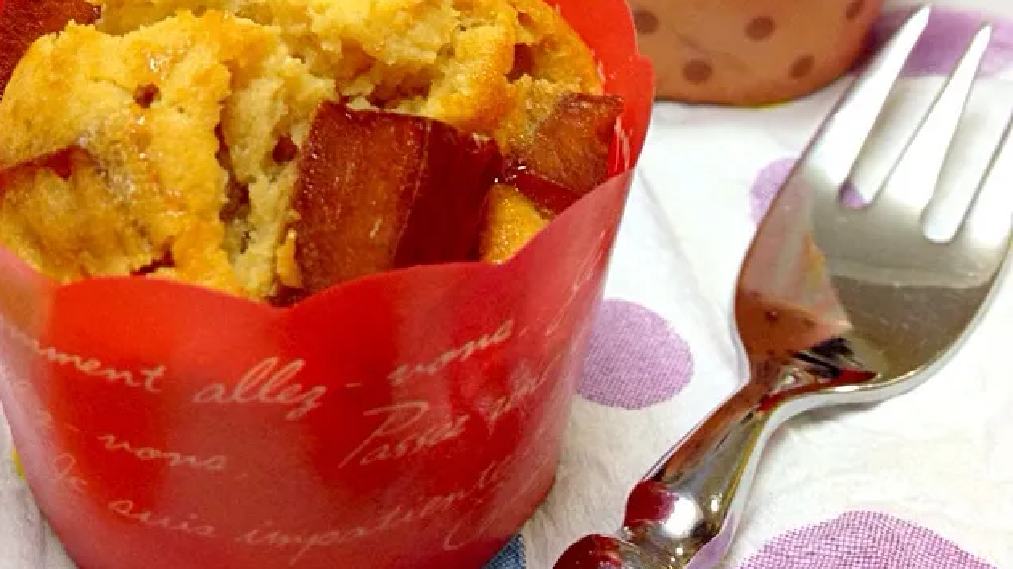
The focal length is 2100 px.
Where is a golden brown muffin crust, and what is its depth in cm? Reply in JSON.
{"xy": [248, 90], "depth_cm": 20.3}
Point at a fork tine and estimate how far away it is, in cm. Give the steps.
Pixel: (935, 132)
Opposite edges: (901, 203), (989, 24)
Apparent size = sqrt((989 - 901)^2 + (203 - 24)^2) = 199 px
Real size ≈ 2.4 cm
Depth = focal length * real size / apparent size = 2100 * 2.4 / 199 = 25.3 cm
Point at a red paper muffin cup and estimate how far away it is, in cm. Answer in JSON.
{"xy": [299, 391], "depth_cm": 18.7}
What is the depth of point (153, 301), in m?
0.182
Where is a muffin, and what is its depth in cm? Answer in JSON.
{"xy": [351, 368], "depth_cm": 18.7}
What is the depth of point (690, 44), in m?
0.279
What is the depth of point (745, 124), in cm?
28.0
